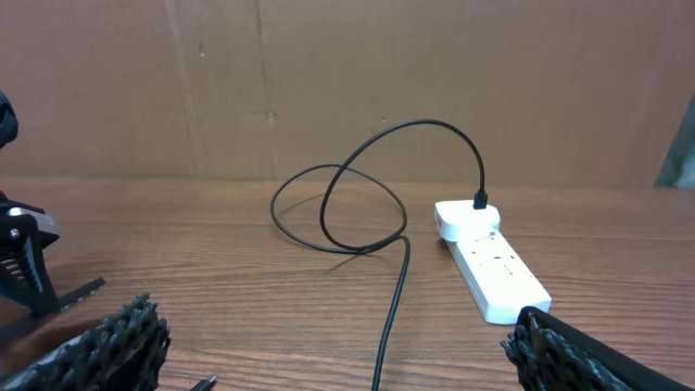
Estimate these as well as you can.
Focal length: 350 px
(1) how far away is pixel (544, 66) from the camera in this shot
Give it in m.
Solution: Estimated at 0.533 m.
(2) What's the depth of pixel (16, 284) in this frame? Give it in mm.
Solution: 236 mm or so.
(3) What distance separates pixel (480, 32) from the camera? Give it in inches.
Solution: Maybe 20.5 in.
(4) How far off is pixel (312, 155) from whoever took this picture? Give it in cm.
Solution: It's 62.7 cm away.
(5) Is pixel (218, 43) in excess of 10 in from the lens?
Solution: Yep.
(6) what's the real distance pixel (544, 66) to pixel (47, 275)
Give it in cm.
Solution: About 64.6 cm, straight-line.
